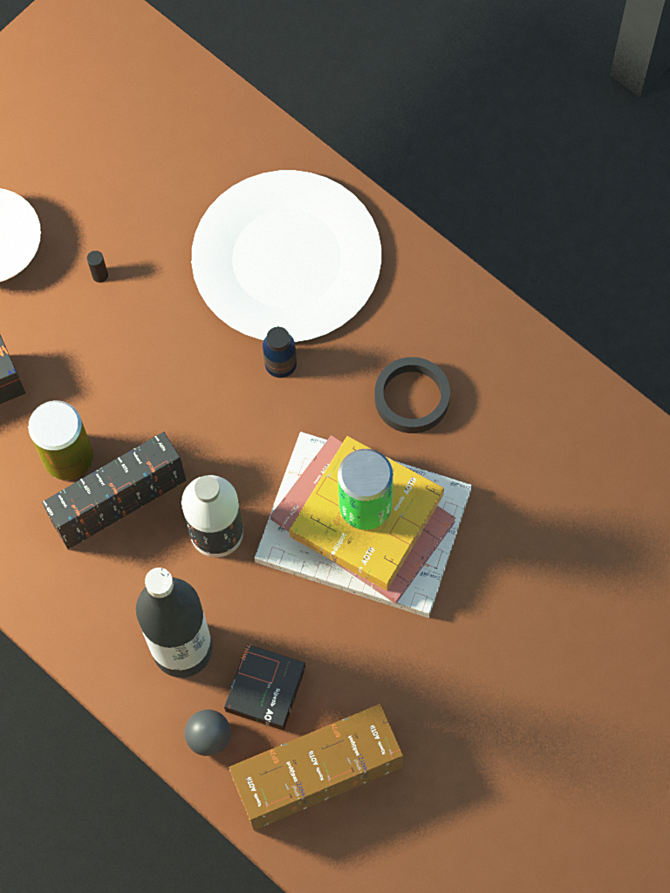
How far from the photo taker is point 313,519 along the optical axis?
244.9cm

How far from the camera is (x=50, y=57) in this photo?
276.4 cm

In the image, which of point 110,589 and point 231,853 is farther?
point 231,853

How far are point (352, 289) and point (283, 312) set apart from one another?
9.8 centimetres

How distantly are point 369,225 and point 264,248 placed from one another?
14.4cm

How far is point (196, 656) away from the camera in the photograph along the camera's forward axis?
7.831 ft

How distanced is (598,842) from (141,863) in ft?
3.030

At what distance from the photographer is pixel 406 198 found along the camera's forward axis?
135.09 inches

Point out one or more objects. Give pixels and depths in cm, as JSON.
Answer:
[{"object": "bottle", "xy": [213, 515], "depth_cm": 238.1}, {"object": "plate", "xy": [286, 255], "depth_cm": 264.8}]

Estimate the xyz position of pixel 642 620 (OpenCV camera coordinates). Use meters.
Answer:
(0.386, 0.219, 2.469)

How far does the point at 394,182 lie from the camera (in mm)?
3442

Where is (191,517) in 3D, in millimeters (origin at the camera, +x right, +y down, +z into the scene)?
(-175, 87, 2392)

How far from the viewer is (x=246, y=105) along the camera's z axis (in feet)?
8.966

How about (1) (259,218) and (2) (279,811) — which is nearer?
(2) (279,811)

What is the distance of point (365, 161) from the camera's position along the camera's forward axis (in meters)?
3.457

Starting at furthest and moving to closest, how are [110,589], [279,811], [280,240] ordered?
[280,240] → [110,589] → [279,811]

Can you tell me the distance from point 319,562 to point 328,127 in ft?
4.032

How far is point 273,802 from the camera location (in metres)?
2.323
